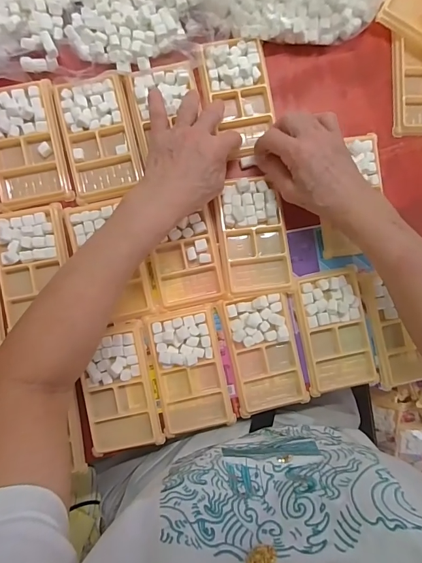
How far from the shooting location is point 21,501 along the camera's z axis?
0.230 metres

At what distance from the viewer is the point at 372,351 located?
44.6cm

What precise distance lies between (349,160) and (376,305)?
0.166 m

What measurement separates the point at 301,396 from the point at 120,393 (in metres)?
0.205

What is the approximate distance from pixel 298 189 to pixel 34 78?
32.2 centimetres

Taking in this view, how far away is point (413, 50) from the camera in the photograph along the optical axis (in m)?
0.452

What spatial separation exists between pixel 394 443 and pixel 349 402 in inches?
10.07

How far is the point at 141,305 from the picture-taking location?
1.424 ft

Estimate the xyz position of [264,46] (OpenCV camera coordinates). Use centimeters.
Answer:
(6.3, -27.8, 45.3)

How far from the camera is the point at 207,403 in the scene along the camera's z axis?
17.17 inches

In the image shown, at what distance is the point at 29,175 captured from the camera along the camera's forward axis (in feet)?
1.438

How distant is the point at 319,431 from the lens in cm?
42.2

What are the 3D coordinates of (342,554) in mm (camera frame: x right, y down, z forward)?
(85, 176, 247)

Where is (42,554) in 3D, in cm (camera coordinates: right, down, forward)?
(-9.5, 15.4, 21.6)

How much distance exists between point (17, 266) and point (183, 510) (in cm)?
30.9

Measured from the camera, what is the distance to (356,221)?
1.209 ft

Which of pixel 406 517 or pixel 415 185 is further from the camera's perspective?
pixel 415 185

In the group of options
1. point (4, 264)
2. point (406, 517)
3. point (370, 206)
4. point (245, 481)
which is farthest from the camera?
point (4, 264)

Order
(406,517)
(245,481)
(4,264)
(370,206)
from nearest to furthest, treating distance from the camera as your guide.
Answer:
1. (406,517)
2. (245,481)
3. (370,206)
4. (4,264)

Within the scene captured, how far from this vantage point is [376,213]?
14.55 inches

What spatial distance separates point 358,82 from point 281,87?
9.0cm

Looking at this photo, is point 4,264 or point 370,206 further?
point 4,264

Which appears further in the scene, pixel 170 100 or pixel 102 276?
pixel 170 100
